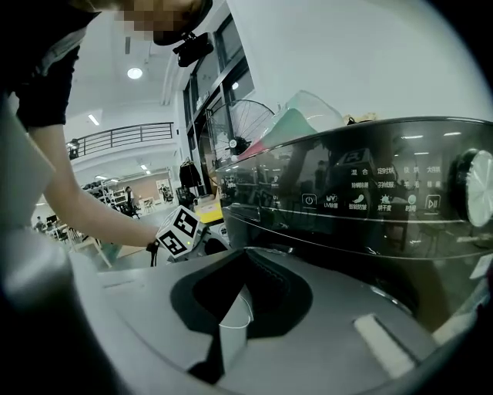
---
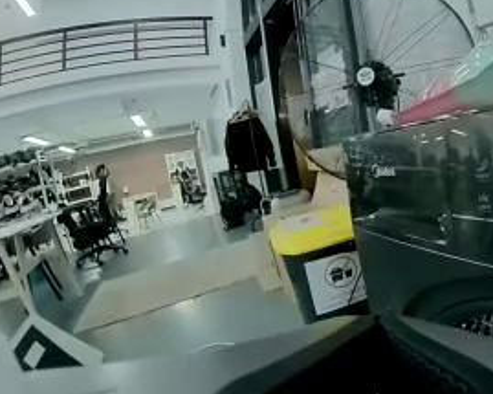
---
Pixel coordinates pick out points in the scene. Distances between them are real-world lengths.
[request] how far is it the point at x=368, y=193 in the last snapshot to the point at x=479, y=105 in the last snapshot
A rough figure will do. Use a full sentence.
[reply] The 3D distance between the point at x=368, y=193 in the last snapshot and the point at x=479, y=105 in the last snapshot comes to 185 millimetres.
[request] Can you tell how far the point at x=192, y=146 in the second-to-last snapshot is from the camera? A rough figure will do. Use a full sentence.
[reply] The distance between the lens and the point at x=192, y=146 in the second-to-last snapshot is 3787 millimetres.
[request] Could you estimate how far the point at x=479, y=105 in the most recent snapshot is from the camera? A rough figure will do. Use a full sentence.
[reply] From where the picture was taken, the point at x=479, y=105 in the most recent snapshot is about 166 millimetres away.
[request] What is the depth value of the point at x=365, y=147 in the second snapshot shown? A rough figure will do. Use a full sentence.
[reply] From the lens, the point at x=365, y=147 in the second snapshot shown is about 321 millimetres away.
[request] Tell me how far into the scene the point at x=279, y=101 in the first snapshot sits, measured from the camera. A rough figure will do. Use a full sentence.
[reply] The point at x=279, y=101 in the first snapshot has a depth from the camera of 817 millimetres.
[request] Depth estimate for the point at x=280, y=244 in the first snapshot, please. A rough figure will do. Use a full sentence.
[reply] From where the picture was taken, the point at x=280, y=244 in the first snapshot is about 184 millimetres away.
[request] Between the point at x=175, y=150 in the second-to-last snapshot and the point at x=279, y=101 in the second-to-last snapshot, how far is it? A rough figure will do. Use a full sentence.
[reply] The distance separating the point at x=279, y=101 in the second-to-last snapshot and the point at x=175, y=150 in the second-to-last snapshot is roughly 5104 millimetres.
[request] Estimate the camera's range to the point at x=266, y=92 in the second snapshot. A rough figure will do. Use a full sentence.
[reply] The point at x=266, y=92 in the second snapshot lies at roughly 3757 millimetres from the camera.
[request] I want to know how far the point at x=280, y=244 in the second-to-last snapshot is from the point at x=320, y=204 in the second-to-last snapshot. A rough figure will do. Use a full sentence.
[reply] A straight line from the point at x=280, y=244 in the second-to-last snapshot to the point at x=320, y=204 in the second-to-last snapshot would be 101 millimetres long.
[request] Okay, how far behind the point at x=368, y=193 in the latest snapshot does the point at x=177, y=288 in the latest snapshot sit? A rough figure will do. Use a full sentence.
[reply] From the viewpoint, the point at x=177, y=288 in the latest snapshot is farther than the point at x=368, y=193 in the latest snapshot by approximately 2727 millimetres.
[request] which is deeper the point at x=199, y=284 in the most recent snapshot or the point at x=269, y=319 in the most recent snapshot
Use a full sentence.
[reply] Between the point at x=199, y=284 in the most recent snapshot and the point at x=269, y=319 in the most recent snapshot, the object deeper in the scene is the point at x=199, y=284 in the most recent snapshot.
